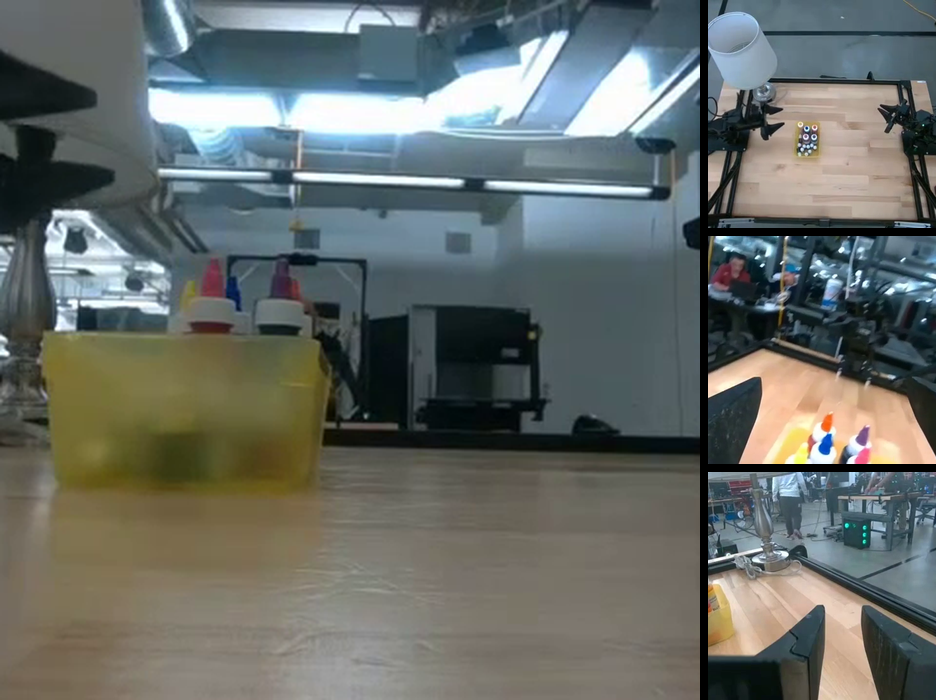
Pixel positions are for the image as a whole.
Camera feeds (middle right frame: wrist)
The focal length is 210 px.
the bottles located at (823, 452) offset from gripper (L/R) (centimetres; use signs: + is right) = -0.3
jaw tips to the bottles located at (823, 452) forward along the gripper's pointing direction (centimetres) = 8.5
